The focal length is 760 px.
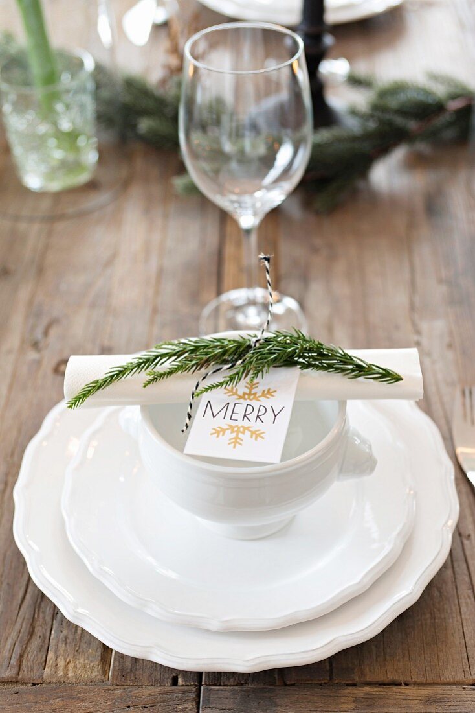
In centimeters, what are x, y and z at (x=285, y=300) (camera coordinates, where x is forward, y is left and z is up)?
(86, -5, 6)

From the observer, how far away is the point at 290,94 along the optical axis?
2.48 ft

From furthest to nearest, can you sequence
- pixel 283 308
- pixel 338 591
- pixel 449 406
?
pixel 283 308, pixel 449 406, pixel 338 591

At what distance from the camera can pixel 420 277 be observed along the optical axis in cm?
89

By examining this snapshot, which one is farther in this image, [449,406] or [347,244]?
[347,244]

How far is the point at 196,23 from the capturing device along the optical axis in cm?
109

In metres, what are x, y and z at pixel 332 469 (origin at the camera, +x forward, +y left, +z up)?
(0.51, -0.06, -0.08)

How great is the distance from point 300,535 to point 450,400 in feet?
0.83

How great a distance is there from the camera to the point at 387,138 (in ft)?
3.39

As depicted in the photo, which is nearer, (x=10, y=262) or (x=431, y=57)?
(x=10, y=262)

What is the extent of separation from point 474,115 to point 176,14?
45 centimetres

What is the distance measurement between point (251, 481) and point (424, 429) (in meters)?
0.22

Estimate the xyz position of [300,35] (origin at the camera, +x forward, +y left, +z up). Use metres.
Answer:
(1.06, -0.09, 0.44)

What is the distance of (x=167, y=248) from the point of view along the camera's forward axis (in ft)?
3.12

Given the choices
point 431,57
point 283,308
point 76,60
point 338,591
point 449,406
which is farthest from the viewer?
point 431,57

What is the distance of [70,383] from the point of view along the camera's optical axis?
504 mm

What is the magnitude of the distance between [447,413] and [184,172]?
0.54 m

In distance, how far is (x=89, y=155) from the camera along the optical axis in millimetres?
1062

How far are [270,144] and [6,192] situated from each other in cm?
42

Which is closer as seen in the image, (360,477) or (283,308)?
(360,477)

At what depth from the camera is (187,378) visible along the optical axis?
1.65ft

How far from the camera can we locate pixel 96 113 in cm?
111

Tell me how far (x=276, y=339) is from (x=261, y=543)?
146 millimetres
